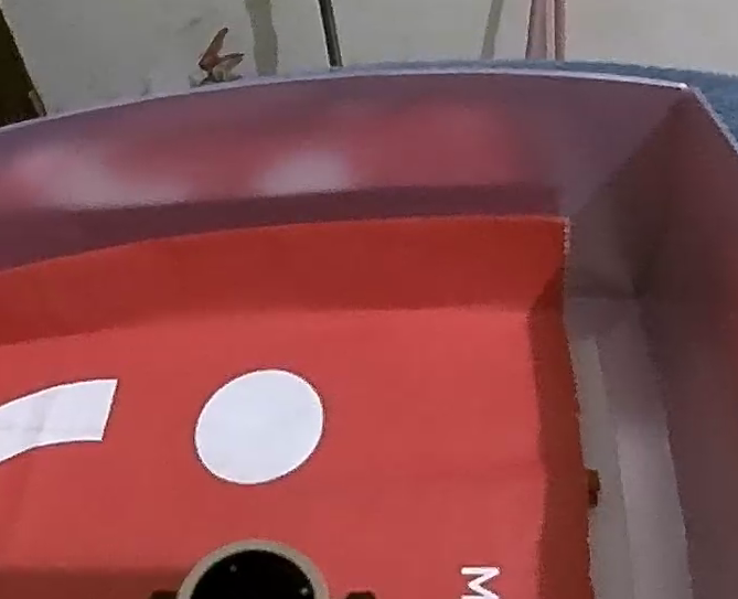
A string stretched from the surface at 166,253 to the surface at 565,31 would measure 45.8 inches.
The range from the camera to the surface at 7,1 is 46.6 inches.
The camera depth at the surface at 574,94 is 5.7 inches.
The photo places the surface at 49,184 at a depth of 6.7 inches.
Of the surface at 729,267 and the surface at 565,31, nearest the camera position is the surface at 729,267.
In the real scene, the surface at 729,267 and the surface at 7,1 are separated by 58.2 inches, point to point.
